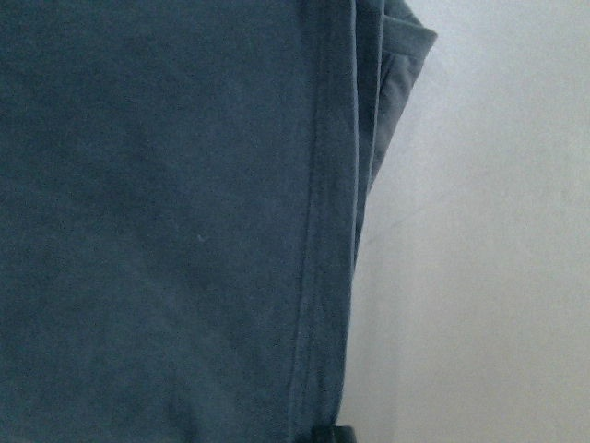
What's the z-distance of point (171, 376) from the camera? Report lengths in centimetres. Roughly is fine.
About 17 cm

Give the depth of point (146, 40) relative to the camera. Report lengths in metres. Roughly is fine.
About 0.19 m

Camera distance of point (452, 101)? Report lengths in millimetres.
About 220 mm

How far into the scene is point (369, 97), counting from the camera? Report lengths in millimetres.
About 199 mm

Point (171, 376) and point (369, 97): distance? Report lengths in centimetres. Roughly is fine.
About 15 cm

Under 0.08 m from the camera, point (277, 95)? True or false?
False

